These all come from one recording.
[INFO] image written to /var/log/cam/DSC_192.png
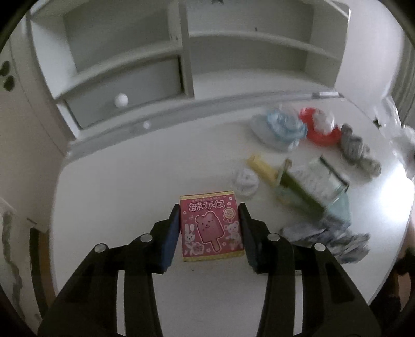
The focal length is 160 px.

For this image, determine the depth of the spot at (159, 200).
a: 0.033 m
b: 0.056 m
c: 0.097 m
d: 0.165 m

d

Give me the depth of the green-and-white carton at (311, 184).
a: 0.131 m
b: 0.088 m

a

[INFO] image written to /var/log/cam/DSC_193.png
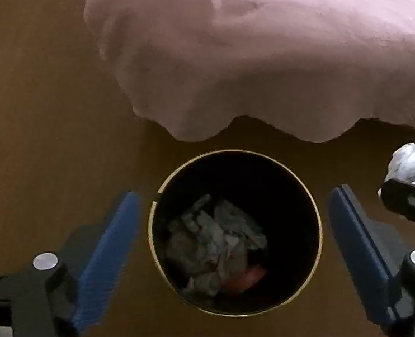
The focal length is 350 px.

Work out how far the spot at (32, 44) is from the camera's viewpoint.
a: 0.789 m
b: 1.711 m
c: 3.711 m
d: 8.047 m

a

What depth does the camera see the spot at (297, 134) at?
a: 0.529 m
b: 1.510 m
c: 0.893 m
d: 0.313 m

a

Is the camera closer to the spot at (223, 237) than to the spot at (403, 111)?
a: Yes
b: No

b

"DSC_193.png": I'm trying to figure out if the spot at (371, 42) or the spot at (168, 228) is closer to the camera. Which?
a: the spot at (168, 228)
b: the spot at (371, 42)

b

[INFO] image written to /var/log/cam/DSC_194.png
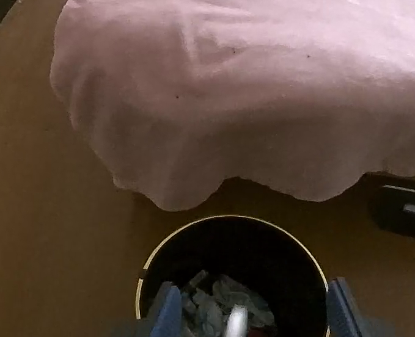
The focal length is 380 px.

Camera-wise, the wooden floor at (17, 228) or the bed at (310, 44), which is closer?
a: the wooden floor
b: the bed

b

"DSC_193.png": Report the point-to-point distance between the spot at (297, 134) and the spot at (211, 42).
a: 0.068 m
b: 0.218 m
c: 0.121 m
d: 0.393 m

b

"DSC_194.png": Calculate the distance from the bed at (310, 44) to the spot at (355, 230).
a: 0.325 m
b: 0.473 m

b

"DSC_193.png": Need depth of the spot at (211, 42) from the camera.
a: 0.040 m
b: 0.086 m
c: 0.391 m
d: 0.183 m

c

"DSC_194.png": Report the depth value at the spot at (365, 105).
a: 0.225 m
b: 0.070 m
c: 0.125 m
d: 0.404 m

d

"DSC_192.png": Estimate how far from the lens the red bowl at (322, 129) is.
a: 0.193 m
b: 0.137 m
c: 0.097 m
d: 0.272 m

a

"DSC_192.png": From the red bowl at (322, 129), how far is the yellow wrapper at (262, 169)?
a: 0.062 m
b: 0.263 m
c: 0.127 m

c

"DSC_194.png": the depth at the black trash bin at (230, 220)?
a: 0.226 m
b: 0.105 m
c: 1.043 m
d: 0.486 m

d

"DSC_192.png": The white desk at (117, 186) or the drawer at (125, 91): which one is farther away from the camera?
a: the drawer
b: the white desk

a

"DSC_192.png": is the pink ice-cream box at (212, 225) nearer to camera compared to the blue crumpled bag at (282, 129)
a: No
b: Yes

b

